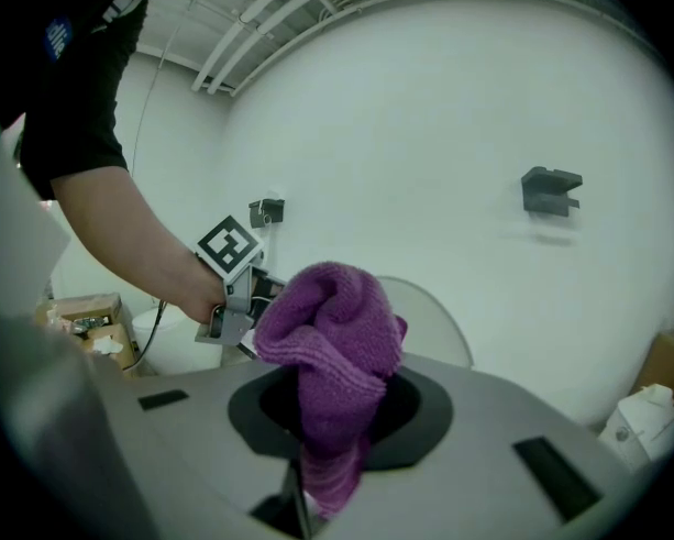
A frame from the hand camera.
(1) How far is point (350, 199) from where the picture was taken?
a: 1.248 metres b: 0.862 metres c: 0.595 metres d: 0.411 metres
Solution: c
(2) Guess how far point (323, 142) is from the lens.
a: 0.348 metres b: 1.134 metres c: 0.628 metres d: 0.193 metres
Solution: c
(3) Point (301, 174) and point (323, 142): distance?
a: 0.293 metres b: 0.178 metres c: 0.483 metres
Solution: b
(4) Quick one: point (207, 187) or point (233, 193), which is farther out from the camera?
a: point (207, 187) b: point (233, 193)
Solution: a
(5) Checking: how far is point (207, 187) from point (453, 128)?
a: 0.871 metres b: 0.191 metres c: 1.857 metres d: 0.408 metres
Solution: c
(6) Find the depth of point (301, 174).
a: 0.704 metres b: 1.318 metres
Solution: a
(7) I'd like to know the distance between point (461, 250) and point (233, 193).
a: 1.403 metres b: 2.394 metres
Solution: a
